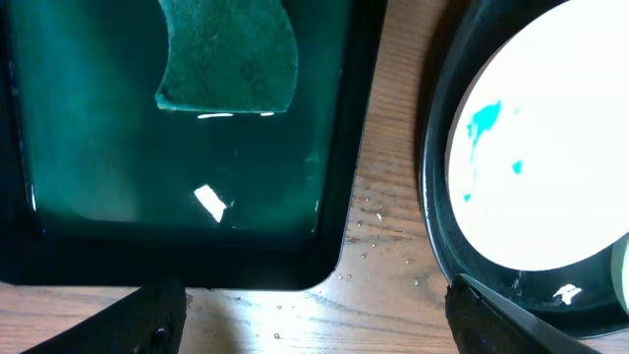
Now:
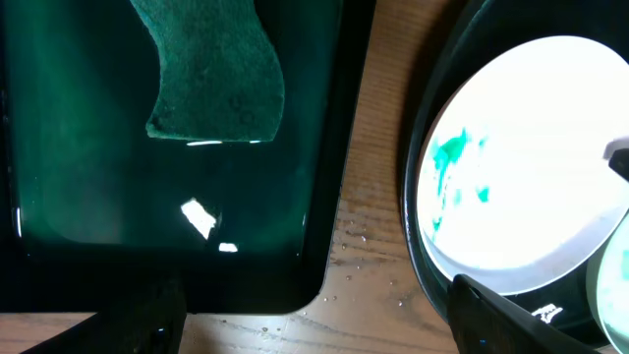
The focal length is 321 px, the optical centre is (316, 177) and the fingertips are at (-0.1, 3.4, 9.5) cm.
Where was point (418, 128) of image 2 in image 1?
[439, 99]
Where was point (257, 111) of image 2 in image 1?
[270, 80]
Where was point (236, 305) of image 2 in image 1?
[248, 282]
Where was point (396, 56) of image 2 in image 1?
[414, 22]
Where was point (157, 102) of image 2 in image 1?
[166, 72]
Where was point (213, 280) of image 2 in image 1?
[226, 257]
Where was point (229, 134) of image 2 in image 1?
[241, 104]
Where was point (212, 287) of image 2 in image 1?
[225, 264]
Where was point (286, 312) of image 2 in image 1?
[299, 290]
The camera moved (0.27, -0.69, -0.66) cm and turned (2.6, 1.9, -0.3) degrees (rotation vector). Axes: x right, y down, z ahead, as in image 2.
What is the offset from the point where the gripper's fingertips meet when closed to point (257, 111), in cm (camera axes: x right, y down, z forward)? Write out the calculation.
Same point in image 1: (270, 80)
Lens distortion: small
Corrected for the turn = (270, 80) rotated by (-2.6, -1.9, 0.3) degrees = (260, 95)
Parallax in y = 95 − 111 = -16 px
Pixels from centre = 95 − 177 = -82 px
Depth = (focal length × move down − pixels from centre × move ahead) / parallax = (321 × (-0.69) − (-82) × (-0.66)) / (-16) = (-221.49 − 54.12) / (-16) = -275.61 / (-16) = 17.2 cm
Right of the camera = (x − centre x) × depth / focal length = (257 − 316) × 17.2 / 321 = -3.2 cm
Down from the camera = (y − centre y) × depth / focal length = (111 − 177) × 17.2 / 321 = -3.5 cm
From the fingertips = (right, down, depth) − fingertips = (-3.2, -3.5, 17.2) − (-0.1, 3.4, 9.5) = (-3.1, -6.9, 7.7) cm
Between the fingers? no
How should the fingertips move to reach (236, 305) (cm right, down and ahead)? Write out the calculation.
Same point in image 1: (248, 282)
Lens distortion: small
Corrected for the turn = (248, 282) rotated by (-2.6, -1.9, 0.3) degrees = (235, 299)
Parallax in y = 299 − 305 = -6 px, too small to triangulate
Estimated depth ≈ 18.5 cm
Right of the camera = (x − centre x) × depth / focal length = (236 − 316) × 18.5 / 321 = -4.6 cm
Down from the camera = (y − centre y) × depth / focal length = (305 − 177) × 18.5 / 321 = 7.4 cm
From the fingertips = (right, down, depth) − fingertips = (-4.6, 7.4, 18.5) − (-0.1, 3.4, 9.5) = (-4.5, 4.0, 9.0) cm
Between the fingers? no
